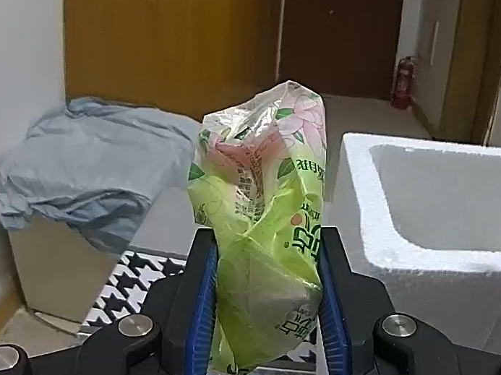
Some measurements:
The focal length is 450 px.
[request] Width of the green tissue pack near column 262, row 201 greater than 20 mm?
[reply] yep
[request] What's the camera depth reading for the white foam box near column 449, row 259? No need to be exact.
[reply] 186 mm
